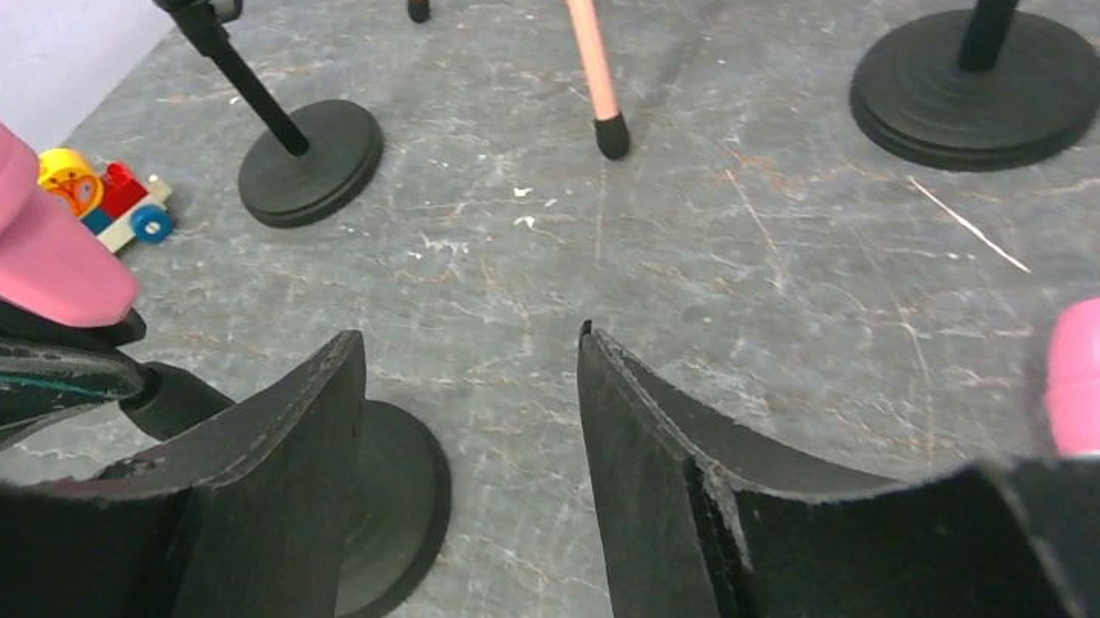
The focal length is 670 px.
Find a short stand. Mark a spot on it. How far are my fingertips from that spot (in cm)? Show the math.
Where the fingertips would meet: pixel (471, 342), depth: about 15.0 cm
Short stand: pixel (976, 82), depth: about 33.4 cm
Ahead = object depth - fingertip depth = 33.4 - 15.0 = 18.4 cm
Right of the fingertips: about 25.5 cm
Down from the fingertips: about -11.1 cm
Distance = sqrt(ahead^2 + right^2 + down^2) = sqrt(18.4^2 + 25.5^2 + (-11.1)^2) = 33.3 cm
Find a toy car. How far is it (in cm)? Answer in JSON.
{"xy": [117, 204], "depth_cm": 48.6}
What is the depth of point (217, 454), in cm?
7.9
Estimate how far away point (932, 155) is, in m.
0.331
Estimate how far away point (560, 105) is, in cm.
44.9
